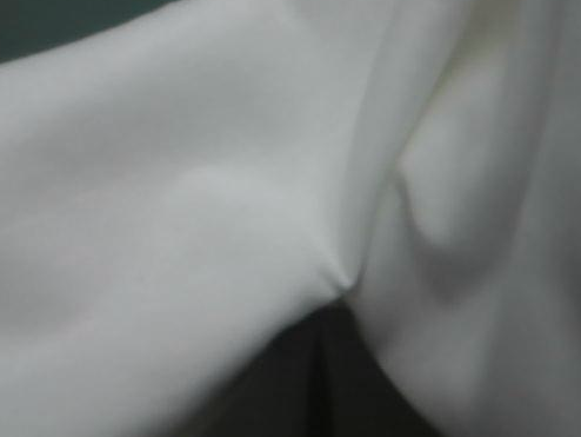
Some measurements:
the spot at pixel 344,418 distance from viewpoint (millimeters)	79
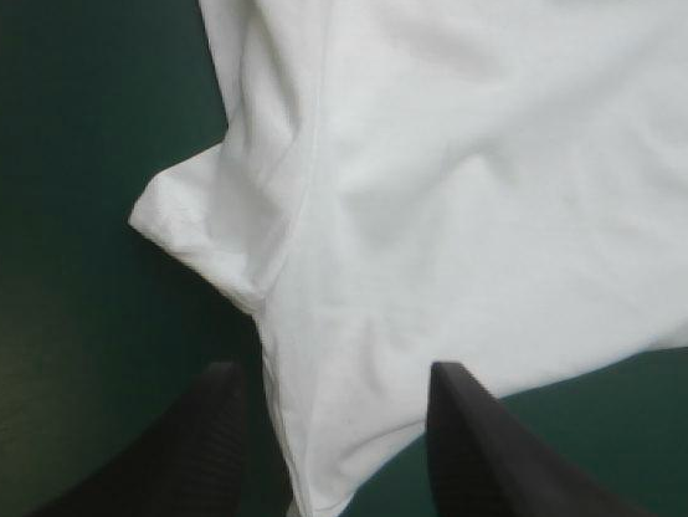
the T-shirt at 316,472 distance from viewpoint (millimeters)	222
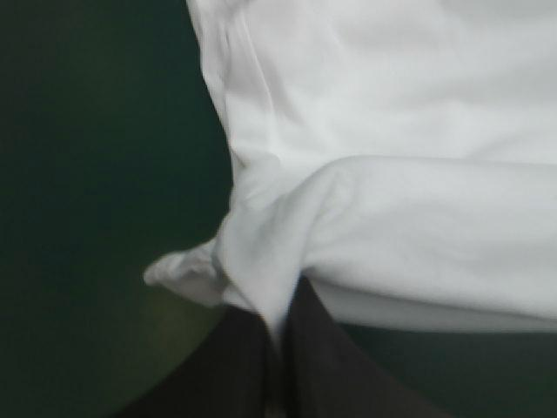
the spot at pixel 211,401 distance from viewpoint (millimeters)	62
